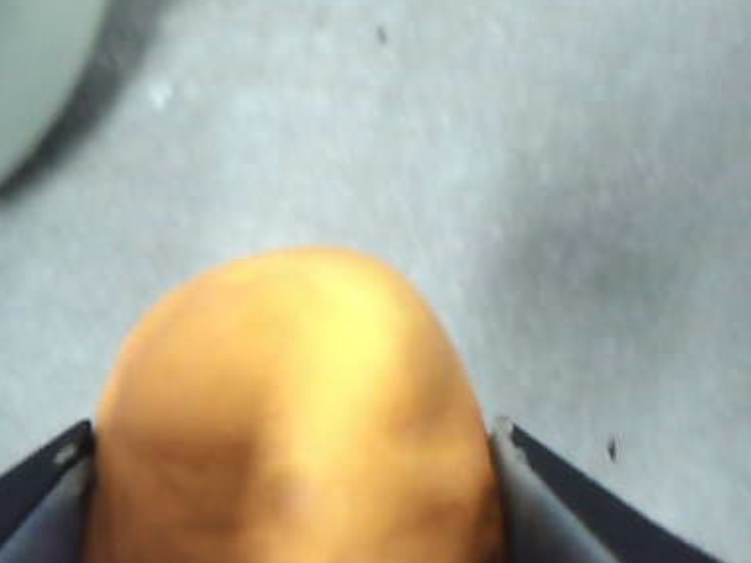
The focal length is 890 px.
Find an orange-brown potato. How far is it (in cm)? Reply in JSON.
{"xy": [293, 506], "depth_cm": 9.4}
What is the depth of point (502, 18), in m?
0.324
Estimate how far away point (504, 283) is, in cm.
30.7
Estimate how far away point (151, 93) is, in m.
0.344
